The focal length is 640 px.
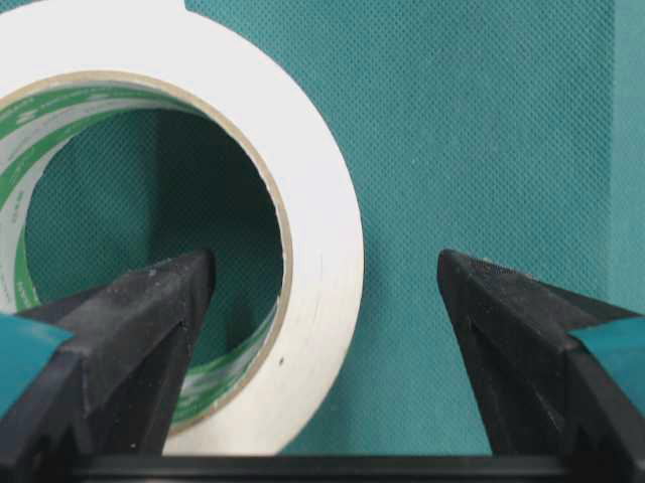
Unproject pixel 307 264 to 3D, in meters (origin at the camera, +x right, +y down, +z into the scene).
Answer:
(-0.001, 0.005, 0.106)

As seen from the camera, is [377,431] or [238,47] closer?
[238,47]

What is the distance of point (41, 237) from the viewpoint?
143mm

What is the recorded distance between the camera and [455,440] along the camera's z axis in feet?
0.502

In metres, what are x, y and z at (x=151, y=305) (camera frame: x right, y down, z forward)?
(-0.025, 0.011, 0.101)

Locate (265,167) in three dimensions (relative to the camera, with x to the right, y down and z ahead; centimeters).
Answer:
(-0.7, -1.1, 10.4)

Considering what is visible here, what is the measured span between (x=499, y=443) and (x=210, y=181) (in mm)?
80

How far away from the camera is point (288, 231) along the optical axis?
0.105m

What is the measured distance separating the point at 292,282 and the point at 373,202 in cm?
4.8

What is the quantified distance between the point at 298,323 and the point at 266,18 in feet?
0.236

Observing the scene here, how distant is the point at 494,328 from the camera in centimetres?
10.8

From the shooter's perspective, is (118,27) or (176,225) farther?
(176,225)

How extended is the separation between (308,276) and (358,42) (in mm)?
62

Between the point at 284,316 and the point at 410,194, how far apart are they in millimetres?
54

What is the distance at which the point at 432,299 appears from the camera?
0.491 feet

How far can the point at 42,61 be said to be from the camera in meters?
0.105

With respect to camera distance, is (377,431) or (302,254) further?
(377,431)

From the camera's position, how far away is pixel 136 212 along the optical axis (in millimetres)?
143

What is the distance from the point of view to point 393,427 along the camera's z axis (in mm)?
153

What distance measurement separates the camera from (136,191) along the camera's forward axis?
0.468 ft

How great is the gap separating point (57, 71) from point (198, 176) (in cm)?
4.4
